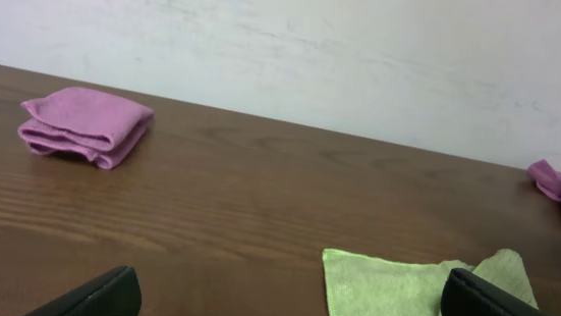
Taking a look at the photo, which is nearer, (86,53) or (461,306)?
(461,306)

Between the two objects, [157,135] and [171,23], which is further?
[171,23]

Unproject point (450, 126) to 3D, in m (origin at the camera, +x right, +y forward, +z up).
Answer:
(0.348, 0.667, 0.063)

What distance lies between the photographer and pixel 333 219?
1.340 feet

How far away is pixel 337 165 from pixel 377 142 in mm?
164

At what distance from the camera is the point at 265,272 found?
313 mm

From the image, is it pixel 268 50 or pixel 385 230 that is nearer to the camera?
pixel 385 230

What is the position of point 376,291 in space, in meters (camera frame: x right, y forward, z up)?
(0.096, 0.324, -0.133)

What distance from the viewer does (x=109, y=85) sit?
1.906ft

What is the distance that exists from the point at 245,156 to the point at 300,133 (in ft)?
0.502

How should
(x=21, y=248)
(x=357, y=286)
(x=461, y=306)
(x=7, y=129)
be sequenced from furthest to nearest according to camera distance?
(x=7, y=129) > (x=357, y=286) > (x=21, y=248) > (x=461, y=306)

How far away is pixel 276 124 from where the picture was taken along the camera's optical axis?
61.0cm

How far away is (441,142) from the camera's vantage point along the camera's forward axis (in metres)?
0.683

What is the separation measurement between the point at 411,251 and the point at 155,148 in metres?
0.355

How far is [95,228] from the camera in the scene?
1.017 ft

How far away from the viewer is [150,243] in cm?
31.1

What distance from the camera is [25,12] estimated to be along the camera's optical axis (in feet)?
1.704

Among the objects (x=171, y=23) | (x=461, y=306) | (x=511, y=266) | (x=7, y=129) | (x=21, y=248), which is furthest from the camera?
(x=171, y=23)

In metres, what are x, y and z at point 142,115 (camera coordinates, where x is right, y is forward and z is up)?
(-0.178, 0.432, 0.054)

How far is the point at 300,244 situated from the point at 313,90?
33.6 cm

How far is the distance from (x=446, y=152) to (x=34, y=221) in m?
0.703

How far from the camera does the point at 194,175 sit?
1.369 ft

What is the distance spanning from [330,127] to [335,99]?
0.059m
